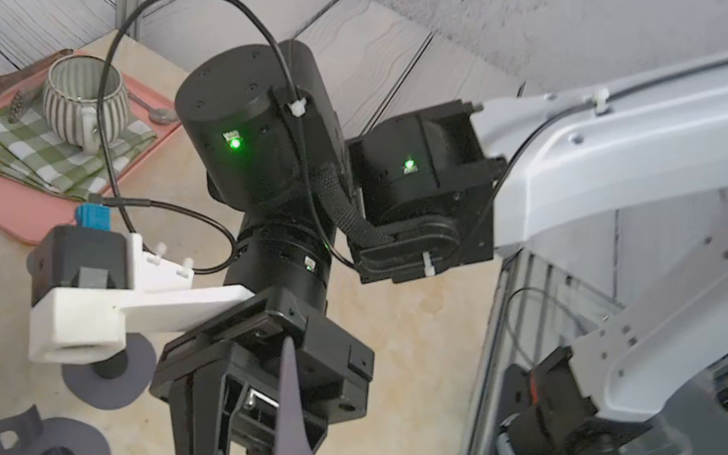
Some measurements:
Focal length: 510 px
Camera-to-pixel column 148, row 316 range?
20.8 cm.
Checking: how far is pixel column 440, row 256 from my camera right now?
28.3 cm.
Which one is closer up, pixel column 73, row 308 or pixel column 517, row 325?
Pixel column 73, row 308.
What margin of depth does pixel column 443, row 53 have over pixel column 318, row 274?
43.9 cm.
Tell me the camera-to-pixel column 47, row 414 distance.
40.1 cm.
